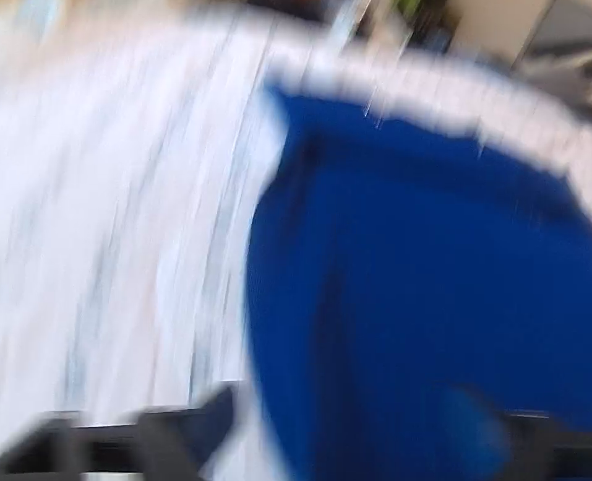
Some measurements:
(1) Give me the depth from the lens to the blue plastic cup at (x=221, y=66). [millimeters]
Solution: The camera can't see the blue plastic cup from here.
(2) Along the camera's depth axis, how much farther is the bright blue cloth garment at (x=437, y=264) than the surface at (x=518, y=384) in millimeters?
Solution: The bright blue cloth garment at (x=437, y=264) sits 75 mm further back.
